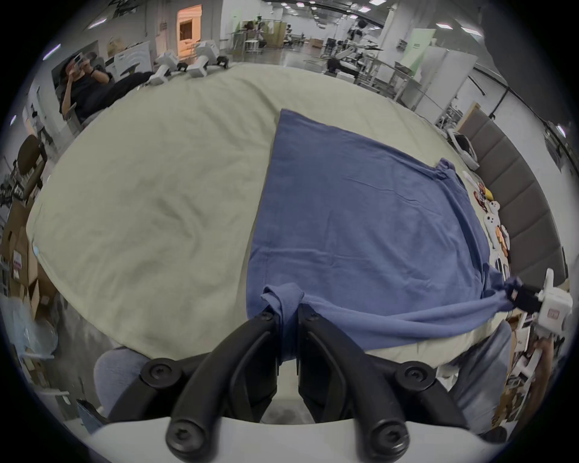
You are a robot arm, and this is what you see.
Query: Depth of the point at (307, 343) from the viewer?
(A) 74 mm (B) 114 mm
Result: A
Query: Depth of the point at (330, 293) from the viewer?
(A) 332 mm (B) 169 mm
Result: B
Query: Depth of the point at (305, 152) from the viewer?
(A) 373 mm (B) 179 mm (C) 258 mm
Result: C
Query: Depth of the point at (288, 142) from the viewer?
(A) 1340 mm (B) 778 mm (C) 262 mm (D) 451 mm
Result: C
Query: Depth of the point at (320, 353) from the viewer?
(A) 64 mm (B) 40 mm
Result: A
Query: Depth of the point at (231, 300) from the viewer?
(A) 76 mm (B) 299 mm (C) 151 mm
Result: C
